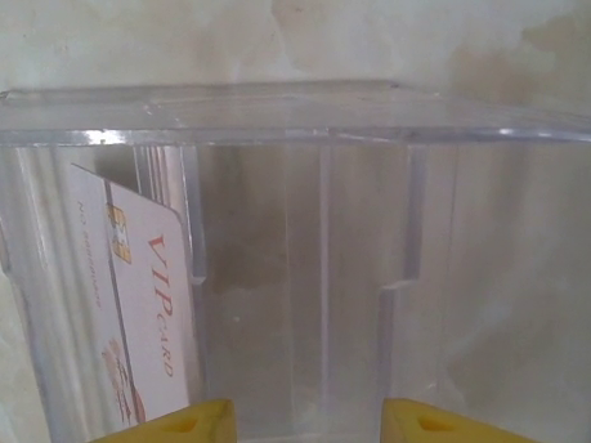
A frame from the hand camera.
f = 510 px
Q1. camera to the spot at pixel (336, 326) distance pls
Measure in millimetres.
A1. roughly 146 millimetres

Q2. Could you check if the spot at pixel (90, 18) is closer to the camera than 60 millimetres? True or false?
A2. false

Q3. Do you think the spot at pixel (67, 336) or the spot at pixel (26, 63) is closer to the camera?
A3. the spot at pixel (26, 63)

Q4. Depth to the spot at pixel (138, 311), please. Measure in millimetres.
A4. roughly 102 millimetres

